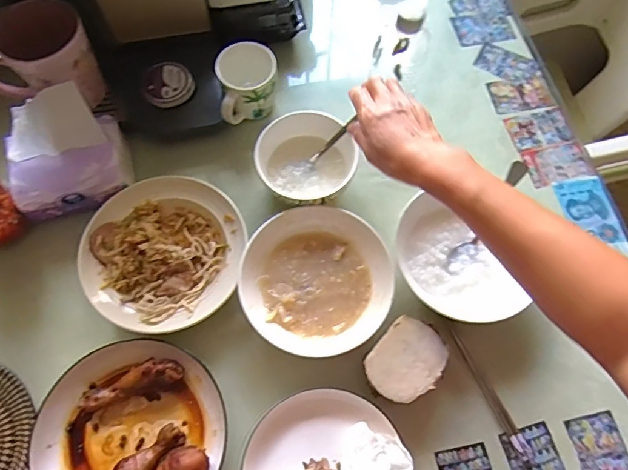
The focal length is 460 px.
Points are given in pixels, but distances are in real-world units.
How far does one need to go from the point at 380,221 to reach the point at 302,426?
26.5 cm

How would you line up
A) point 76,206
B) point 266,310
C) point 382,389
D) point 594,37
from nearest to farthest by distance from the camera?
1. point 382,389
2. point 266,310
3. point 76,206
4. point 594,37

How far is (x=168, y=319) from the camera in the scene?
0.537 metres

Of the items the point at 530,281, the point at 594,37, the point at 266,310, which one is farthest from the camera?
the point at 594,37

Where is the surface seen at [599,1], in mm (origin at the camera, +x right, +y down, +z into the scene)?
(614, -503, 993)

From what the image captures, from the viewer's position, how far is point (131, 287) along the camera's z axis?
56.2cm

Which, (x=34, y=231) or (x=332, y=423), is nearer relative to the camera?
(x=332, y=423)

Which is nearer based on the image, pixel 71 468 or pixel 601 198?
pixel 71 468

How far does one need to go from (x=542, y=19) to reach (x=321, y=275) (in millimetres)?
908

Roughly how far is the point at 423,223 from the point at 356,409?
0.808ft

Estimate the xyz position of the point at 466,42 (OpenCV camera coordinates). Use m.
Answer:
(0.250, -0.316, 0.755)

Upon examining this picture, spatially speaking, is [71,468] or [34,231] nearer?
[71,468]

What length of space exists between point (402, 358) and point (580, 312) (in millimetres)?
207

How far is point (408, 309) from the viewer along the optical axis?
21.26 inches

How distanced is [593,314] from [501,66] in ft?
1.694

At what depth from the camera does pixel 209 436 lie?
1.671ft

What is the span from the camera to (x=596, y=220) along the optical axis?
2.092 ft

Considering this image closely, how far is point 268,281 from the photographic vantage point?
569mm

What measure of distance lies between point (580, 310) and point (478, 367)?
0.219m

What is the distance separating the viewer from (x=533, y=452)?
1.723 feet

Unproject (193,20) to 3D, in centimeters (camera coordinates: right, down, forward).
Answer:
(-17.4, -31.1, 66.8)

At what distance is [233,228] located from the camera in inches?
22.81

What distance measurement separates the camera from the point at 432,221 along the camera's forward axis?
0.600m
